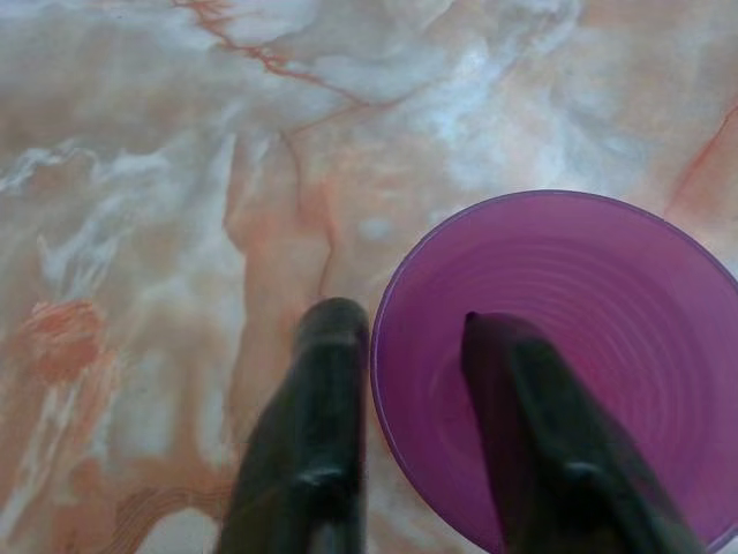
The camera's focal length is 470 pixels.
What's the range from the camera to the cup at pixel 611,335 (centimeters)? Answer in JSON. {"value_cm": 11.3}
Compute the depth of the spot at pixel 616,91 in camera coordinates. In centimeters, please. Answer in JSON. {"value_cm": 21.1}
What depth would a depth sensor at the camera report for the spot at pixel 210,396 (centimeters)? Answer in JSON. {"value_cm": 18.4}
